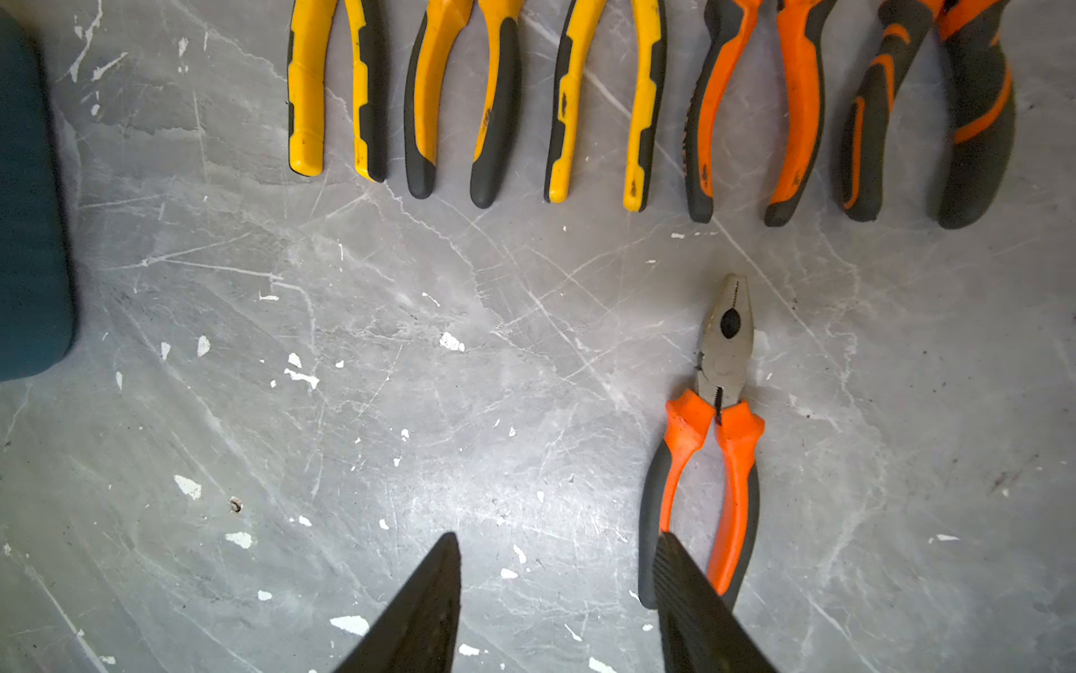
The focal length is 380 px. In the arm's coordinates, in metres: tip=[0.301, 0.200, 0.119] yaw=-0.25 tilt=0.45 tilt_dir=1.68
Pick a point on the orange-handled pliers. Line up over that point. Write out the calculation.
Orange-handled pliers: at (726, 346)
Where the gripper would land: (585, 428)
Error right in the picture ~ 0.066 m
Error up in the picture ~ 0.044 m
Picture right, in the arm's axes = (cos(yaw), sin(yaw)) = (cos(-0.25), sin(-0.25)) = (0.969, -0.247)
Picture up, in the arm's axes = (-sin(yaw), cos(yaw)) = (0.247, 0.969)
Move = error right * picture right + error up * picture up = 0.066 * (0.969, -0.247) + 0.044 * (0.247, 0.969) = (0.075, 0.026) m
New position = tip + move = (0.301, 0.200) + (0.075, 0.026) = (0.376, 0.226) m
Distance to move = sqrt(0.075**2 + 0.026**2) = 0.079 m
Lined up already (within 0.02 m)? 0.079 >= 0.02, so no
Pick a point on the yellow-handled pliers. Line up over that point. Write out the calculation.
Yellow-handled pliers: at (300, 94)
Where the gripper would land: (585, 428)
Error right in the picture ~ -0.152 m
Error up in the picture ~ 0.166 m
Picture right, in the arm's axes = (cos(yaw), sin(yaw)) = (cos(-0.25), sin(-0.25)) = (0.969, -0.247)
Picture up, in the arm's axes = (-sin(yaw), cos(yaw)) = (0.247, 0.969)
Move = error right * picture right + error up * picture up = -0.152 * (0.969, -0.247) + 0.166 * (0.247, 0.969) = (-0.106, 0.198) m
New position = tip + move = (0.301, 0.200) + (-0.106, 0.198) = (0.195, 0.398) m
Distance to move = sqrt((-0.106)**2 + 0.198**2) = 0.225 m
Lined up already (within 0.02 m)? 0.225 >= 0.02, so no
